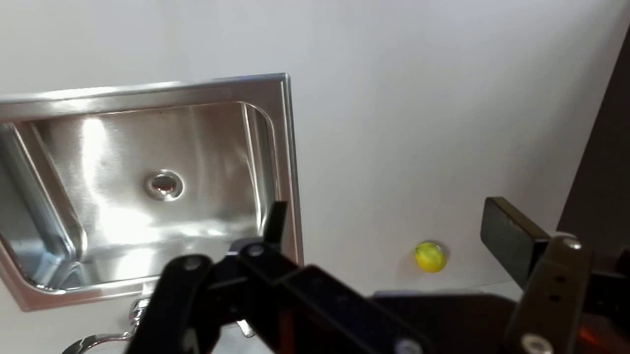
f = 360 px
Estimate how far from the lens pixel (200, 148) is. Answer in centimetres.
Roughly 57.0 cm.

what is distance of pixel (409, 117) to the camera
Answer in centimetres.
The depth is 54.7 cm.

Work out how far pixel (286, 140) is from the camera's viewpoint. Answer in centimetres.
That's 53.3 cm.

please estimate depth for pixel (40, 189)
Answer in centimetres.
Roughly 60.0 cm from the viewpoint.

